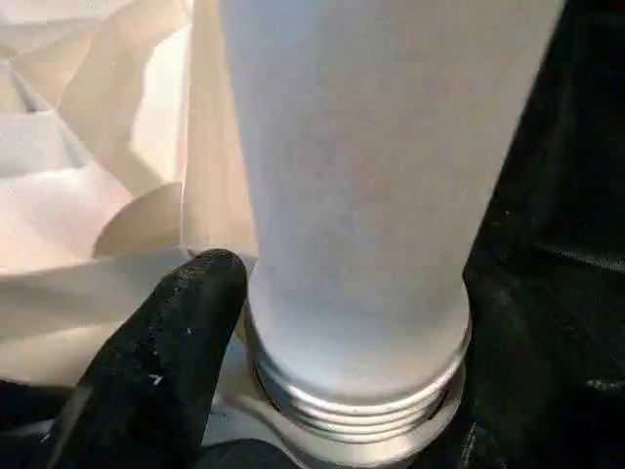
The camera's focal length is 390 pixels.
The estimated depth of the spot at pixel [361, 399] from the camera is 0.08 metres.
The camera depth at the spot at pixel [401, 62] is 0.04 metres.
Measured from the camera, the spot at pixel [360, 398] is 0.08 metres away.
The distance separating the spot at pixel [401, 62] and the spot at pixel [361, 399] is roughly 0.07 metres.
The spot at pixel [383, 399] appears at a camera distance of 0.08 metres.
